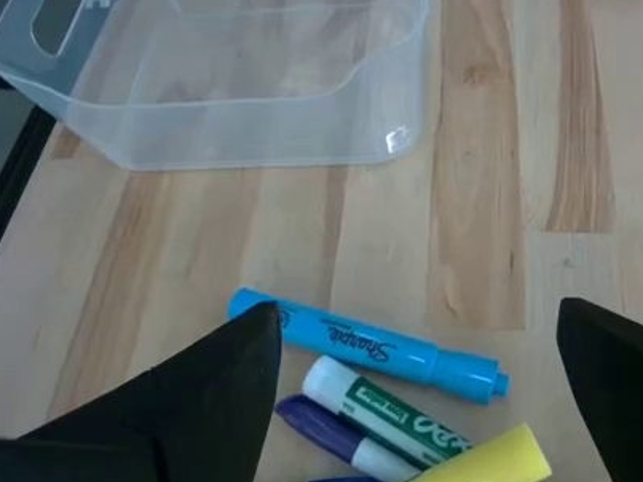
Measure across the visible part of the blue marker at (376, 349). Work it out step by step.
True size ≈ 12.1 cm
Edge pixels: (228, 307), (507, 387)
Apparent size = sqrt((507 - 228)^2 + (387 - 307)^2) = 290 px
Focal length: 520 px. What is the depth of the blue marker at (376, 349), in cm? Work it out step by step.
Distance from the camera = focal length * true size / apparent size = 520 * 12.1 / 290 = 21.7 cm
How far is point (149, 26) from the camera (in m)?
0.345
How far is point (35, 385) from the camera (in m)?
0.237
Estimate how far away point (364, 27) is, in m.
0.320
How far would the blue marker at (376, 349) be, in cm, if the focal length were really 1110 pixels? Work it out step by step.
Distance from the camera = focal length * true size / apparent size = 1110 * 12.1 / 290 = 46.3 cm
